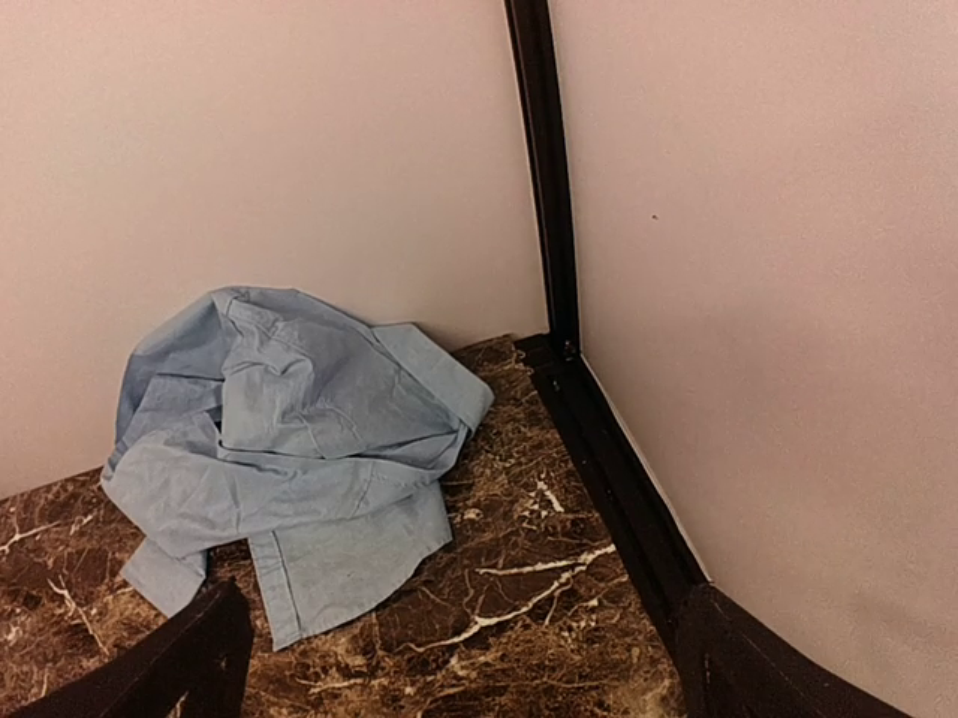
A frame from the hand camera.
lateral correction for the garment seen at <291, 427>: left
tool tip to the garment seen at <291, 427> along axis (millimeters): 307
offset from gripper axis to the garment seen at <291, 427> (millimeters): left: 157; down: 156
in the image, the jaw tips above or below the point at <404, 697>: above
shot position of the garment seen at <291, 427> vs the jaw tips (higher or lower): higher
